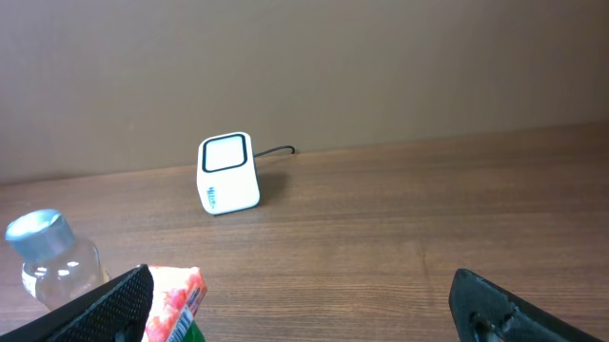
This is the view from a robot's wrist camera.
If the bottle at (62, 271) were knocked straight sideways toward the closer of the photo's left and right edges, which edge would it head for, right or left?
Left.
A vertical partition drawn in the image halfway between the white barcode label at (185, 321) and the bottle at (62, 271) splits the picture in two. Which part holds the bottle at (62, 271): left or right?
Left.
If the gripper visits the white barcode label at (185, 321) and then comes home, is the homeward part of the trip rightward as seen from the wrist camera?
Yes.
